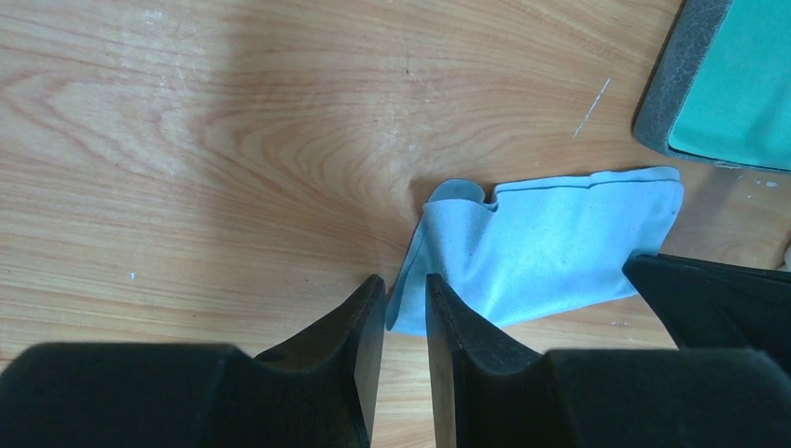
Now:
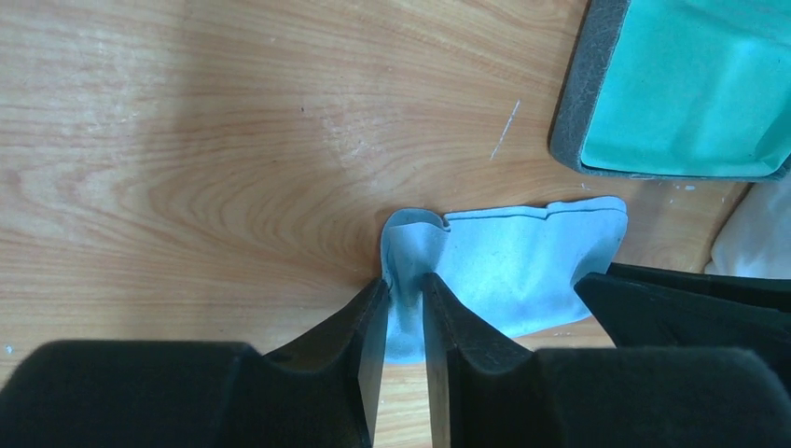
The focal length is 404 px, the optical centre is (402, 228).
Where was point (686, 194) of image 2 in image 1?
[766, 191]
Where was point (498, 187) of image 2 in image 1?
[578, 165]
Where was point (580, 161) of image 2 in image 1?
[667, 142]
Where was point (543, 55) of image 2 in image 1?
[639, 33]
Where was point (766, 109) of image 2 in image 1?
out of view
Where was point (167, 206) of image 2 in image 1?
[277, 155]
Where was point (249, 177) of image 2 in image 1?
[351, 134]
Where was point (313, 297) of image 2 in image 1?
[392, 257]
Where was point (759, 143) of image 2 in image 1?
out of view
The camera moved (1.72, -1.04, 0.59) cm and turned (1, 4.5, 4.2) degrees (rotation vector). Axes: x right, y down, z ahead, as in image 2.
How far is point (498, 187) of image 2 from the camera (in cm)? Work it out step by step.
In image 1: (578, 165)
Lens distortion: small
With the camera's turn undone = (578, 165) rotated by (-1, -4.5, -4.2) degrees = (536, 163)
Disparity in x = 536 - 498 = 38 px
Pixels from centre = 536 - 402 = 134 px
Depth = (focal length * move right - pixels from centre * move ahead) / disparity = (404 * 1.72 - 134 * 0.59) / 38 = (694.88 - 79.06) / 38 = 615.82 / 38 = 16.2 cm
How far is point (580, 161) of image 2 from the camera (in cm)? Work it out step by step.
In image 1: (667, 142)
Lens distortion: small
With the camera's turn undone = (667, 142) rotated by (-1, -4.5, -4.2) degrees = (617, 136)
Disparity in x = 617 - 580 = 37 px
Pixels from centre = 617 - 402 = 215 px
Depth = (focal length * move right - pixels from centre * move ahead) / disparity = (404 * 1.72 - 215 * 0.59) / 37 = (694.88 - 126.85) / 37 = 568.03 / 37 = 15.4 cm
